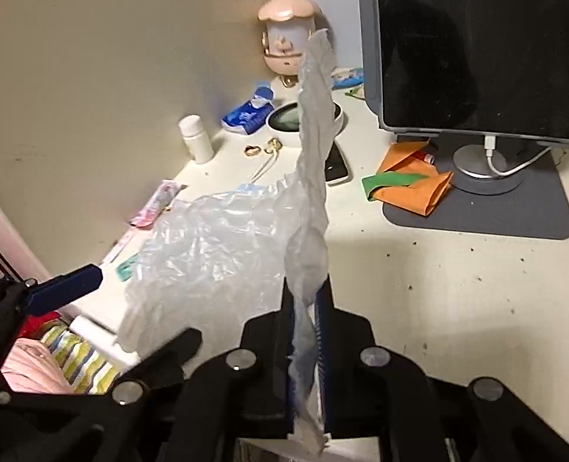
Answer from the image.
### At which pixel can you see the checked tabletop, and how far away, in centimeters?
The camera can't see the checked tabletop from here.

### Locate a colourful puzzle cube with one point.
I can't spot any colourful puzzle cube.

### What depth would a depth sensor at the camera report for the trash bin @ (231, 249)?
I can't tell, because I don't see any trash bin.

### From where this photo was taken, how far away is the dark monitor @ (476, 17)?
Approx. 25.0 cm.

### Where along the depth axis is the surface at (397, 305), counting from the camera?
Approx. 27.7 cm.

